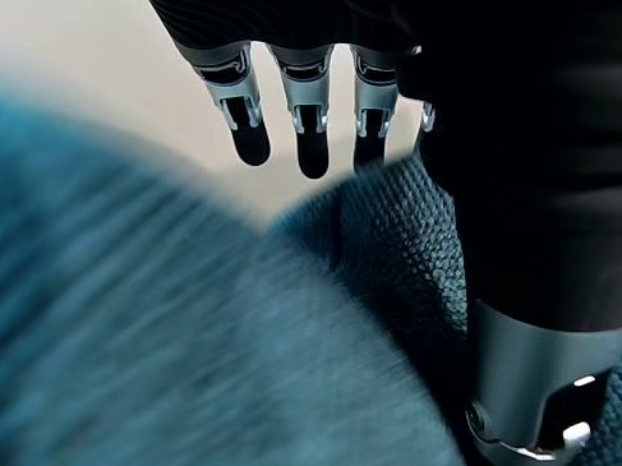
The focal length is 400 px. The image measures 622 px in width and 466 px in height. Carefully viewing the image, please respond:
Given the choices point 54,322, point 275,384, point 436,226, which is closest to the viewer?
point 54,322

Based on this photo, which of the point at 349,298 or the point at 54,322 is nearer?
the point at 54,322

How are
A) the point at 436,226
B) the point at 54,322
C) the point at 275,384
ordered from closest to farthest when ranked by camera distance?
the point at 54,322 → the point at 275,384 → the point at 436,226

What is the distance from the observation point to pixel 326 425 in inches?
2.54

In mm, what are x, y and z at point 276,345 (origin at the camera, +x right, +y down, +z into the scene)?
(-6, 19, 67)

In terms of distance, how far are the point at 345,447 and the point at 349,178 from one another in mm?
72

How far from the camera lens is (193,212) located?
0.05m

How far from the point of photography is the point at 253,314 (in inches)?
2.40

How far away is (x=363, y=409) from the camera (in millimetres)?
68

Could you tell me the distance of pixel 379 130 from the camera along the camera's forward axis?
0.15m

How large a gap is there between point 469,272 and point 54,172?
0.06 meters

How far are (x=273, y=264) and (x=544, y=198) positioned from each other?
3.9 cm

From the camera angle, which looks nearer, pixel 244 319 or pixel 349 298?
pixel 244 319

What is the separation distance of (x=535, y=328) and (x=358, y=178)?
63mm

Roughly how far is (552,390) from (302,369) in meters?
0.04

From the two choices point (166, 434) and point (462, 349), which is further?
point (462, 349)

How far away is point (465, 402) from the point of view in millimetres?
78

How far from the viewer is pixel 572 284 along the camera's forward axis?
0.05m

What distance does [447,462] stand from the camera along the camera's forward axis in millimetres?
73

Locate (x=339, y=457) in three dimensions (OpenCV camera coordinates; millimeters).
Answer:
(4, 35, 60)

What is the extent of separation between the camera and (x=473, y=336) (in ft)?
0.23

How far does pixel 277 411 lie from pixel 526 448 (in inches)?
1.90

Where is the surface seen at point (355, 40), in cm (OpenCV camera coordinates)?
(0.9, -3.9, 8.2)
